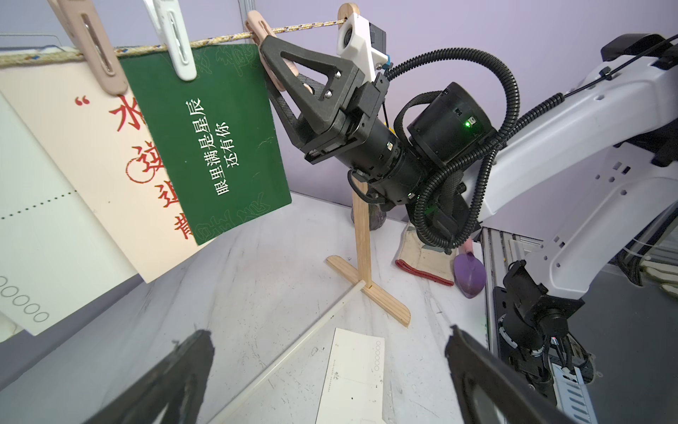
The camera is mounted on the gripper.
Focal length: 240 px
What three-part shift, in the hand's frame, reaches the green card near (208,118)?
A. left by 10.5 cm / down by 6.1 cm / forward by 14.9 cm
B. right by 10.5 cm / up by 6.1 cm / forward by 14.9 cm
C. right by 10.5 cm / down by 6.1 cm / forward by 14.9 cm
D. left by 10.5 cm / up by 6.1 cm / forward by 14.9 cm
D
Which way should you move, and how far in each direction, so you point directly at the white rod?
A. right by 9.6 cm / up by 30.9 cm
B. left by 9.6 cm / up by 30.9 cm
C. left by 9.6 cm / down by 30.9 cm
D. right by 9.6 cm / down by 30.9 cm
C
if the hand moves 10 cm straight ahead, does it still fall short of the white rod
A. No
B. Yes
B
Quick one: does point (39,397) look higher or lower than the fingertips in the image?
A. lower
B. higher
A
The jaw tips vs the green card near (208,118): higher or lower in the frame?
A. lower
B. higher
A
